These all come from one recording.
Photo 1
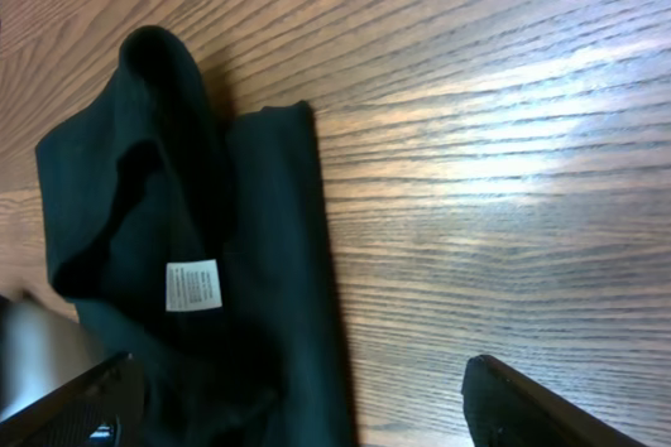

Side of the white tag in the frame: left.
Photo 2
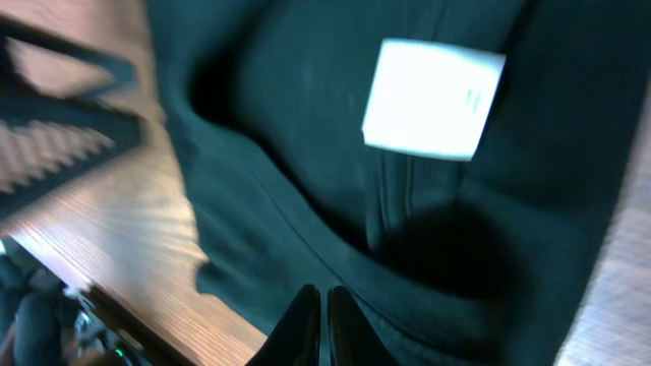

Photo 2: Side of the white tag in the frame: right.
